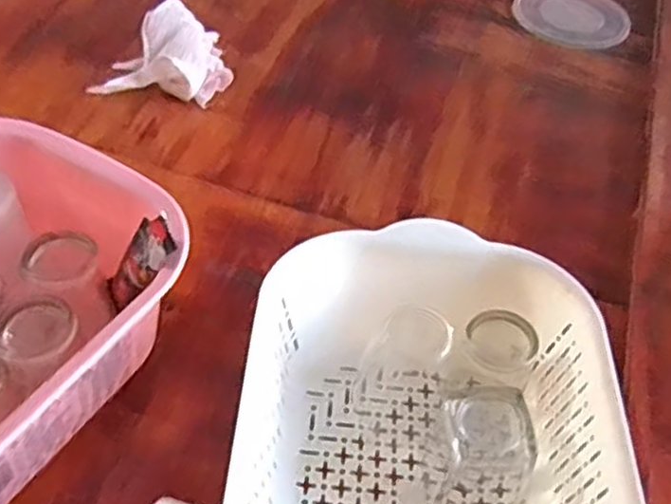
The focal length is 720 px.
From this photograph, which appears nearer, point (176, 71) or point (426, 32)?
point (176, 71)

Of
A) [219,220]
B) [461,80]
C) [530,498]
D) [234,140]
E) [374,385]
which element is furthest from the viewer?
[461,80]

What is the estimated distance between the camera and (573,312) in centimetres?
48.1

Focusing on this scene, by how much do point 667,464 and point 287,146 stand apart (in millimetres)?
441

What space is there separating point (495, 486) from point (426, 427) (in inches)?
2.49

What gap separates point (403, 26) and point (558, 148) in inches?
10.32

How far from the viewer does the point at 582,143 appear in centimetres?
74.2

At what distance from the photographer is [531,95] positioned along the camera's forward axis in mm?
793

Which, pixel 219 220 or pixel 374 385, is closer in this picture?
pixel 374 385

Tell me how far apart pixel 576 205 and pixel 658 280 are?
116 millimetres

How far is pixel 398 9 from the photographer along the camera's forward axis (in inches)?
35.42

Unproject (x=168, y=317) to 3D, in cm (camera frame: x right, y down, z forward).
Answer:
(-13.1, 5.1, 57.0)

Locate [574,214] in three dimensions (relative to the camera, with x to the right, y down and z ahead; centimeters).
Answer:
(22.7, -3.6, 67.6)

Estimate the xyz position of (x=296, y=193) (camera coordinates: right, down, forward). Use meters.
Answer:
(-0.036, -0.055, 0.678)

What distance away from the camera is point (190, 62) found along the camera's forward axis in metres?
0.74

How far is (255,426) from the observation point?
42.0 cm

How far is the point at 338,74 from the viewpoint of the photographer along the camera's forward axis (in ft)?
2.64

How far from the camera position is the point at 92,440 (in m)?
0.49

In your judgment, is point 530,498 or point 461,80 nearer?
point 530,498

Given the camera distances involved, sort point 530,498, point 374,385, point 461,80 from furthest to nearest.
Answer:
point 461,80 → point 374,385 → point 530,498

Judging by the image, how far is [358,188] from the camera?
0.68 meters

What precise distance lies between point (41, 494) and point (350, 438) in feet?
0.67

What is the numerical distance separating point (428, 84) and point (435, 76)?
0.054ft
